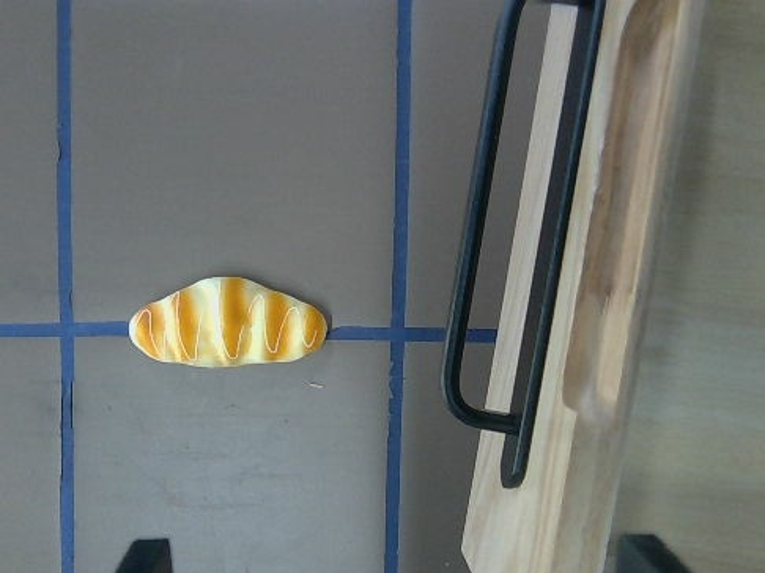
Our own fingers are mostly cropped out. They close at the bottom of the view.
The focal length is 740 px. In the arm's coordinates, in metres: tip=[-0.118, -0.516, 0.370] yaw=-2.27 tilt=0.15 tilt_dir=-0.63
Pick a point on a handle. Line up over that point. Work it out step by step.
Handle: at (513, 424)
Where the gripper would land: (375, 404)
Error right in the picture ~ 0.046 m
Error up in the picture ~ 0.015 m (measured in the arm's xy plane; from this camera angle, the point appears below the landing spot)
Picture right, in the arm's axes = (cos(yaw), sin(yaw)) = (cos(-2.27), sin(-2.27)) = (-0.644, -0.765)
Picture up, in the arm's axes = (-sin(yaw), cos(yaw)) = (0.765, -0.644)
Move = error right * picture right + error up * picture up = 0.046 * (-0.644, -0.765) + 0.015 * (0.765, -0.644) = (-0.018, -0.045) m
New position = tip + move = (-0.118, -0.516) + (-0.018, -0.045) = (-0.136, -0.561) m
Distance to move = sqrt((-0.018)**2 + (-0.045)**2) = 0.048 m
Lined up already (within 0.02 m)? 0.048 >= 0.02, so no
